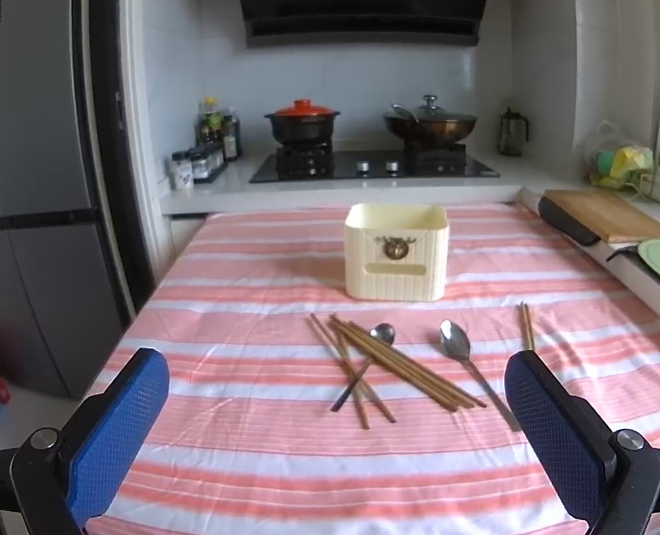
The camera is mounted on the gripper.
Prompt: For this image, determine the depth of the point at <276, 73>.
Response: 143 cm.

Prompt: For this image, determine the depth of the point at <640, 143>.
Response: 92 cm.

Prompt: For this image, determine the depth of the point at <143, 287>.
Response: 110 cm.

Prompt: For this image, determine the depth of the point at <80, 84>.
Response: 84 cm.

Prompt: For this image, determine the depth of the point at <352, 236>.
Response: 62 cm.

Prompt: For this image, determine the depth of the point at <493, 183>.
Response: 107 cm.

